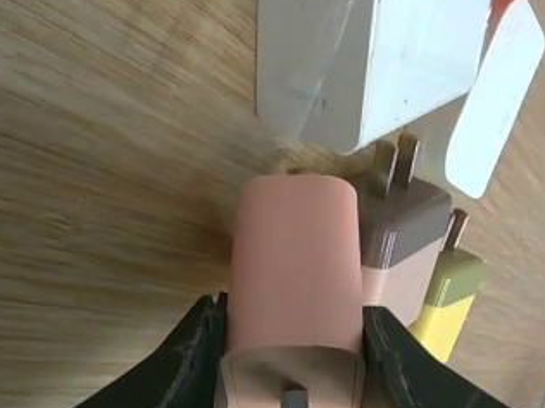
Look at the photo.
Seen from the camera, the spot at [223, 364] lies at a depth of 12.1 cm.
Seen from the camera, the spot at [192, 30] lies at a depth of 13.1 cm.
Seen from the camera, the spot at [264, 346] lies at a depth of 12.1 cm.
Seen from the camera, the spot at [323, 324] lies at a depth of 12.3 cm.
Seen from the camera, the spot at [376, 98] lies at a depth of 13.8 cm.
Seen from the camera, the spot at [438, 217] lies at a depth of 19.3 cm.
